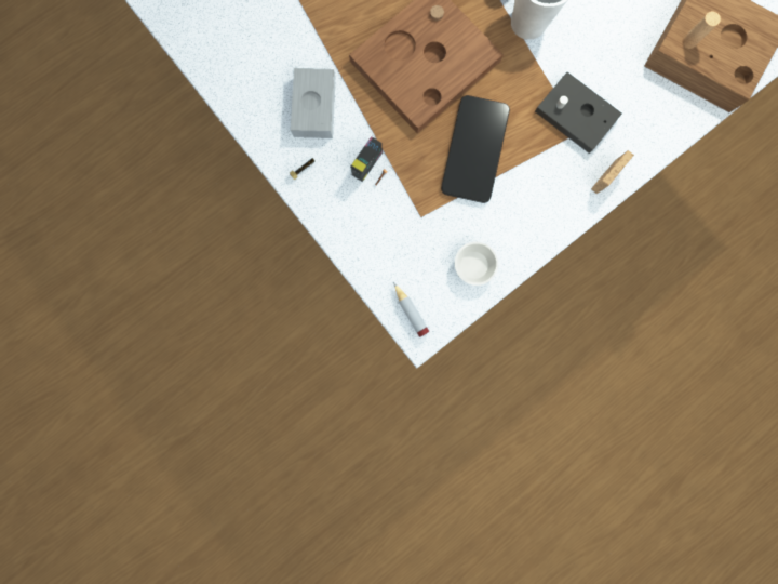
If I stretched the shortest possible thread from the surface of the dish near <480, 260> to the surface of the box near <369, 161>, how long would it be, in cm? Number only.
17
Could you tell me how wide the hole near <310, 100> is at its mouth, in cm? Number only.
3
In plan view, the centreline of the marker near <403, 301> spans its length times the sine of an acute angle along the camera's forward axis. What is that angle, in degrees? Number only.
60
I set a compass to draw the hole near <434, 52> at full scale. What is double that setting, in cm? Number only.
3
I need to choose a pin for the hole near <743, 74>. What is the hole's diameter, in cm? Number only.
3
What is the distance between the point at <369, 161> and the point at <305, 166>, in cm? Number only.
10
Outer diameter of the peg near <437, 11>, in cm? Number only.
2
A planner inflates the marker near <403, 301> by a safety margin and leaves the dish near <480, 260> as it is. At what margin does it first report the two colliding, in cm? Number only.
7
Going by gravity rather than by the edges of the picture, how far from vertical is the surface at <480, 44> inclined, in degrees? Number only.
90
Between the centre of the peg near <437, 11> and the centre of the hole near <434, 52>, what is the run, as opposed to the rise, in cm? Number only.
6
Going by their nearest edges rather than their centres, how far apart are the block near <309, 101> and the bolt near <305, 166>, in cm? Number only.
3
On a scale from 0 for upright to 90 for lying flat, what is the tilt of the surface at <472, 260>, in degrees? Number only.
90
